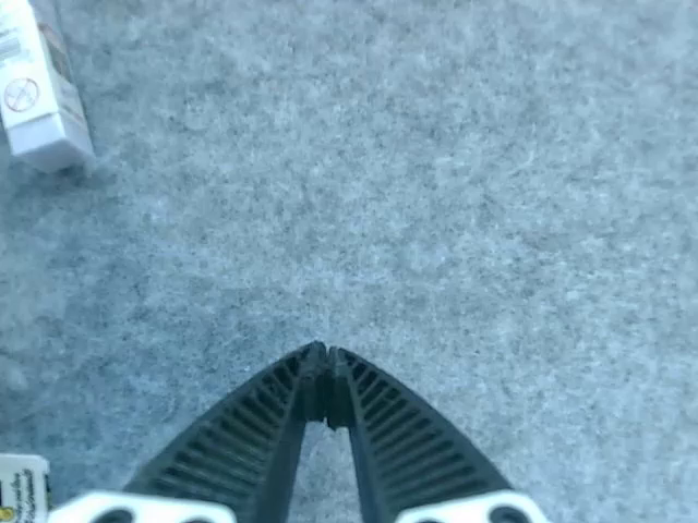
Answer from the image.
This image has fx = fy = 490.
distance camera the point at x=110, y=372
5.5 in from the camera.

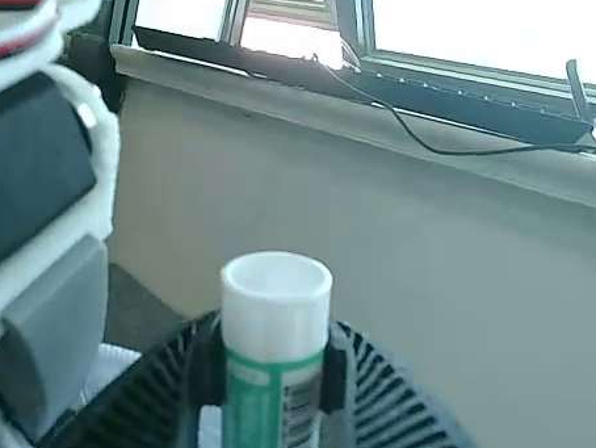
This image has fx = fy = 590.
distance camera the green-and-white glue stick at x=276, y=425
4.6 in from the camera.

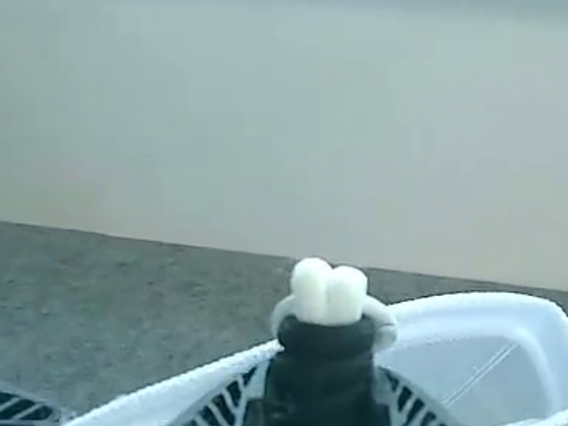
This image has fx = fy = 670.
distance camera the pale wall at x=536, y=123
18.3 in from the camera.

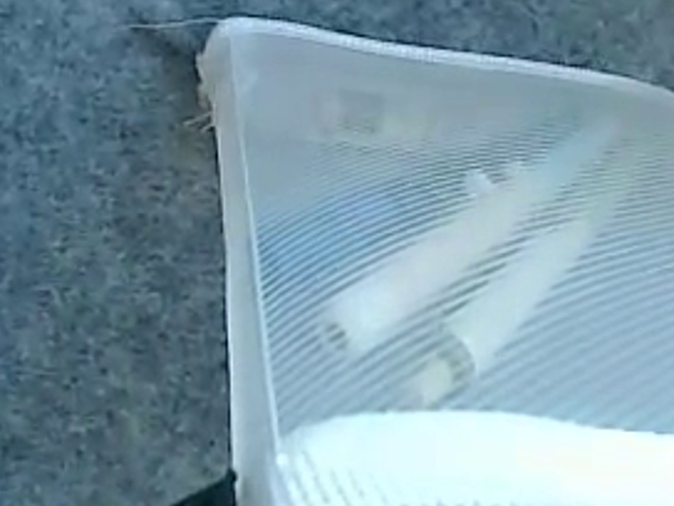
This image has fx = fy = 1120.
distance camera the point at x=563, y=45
12.7 in from the camera.

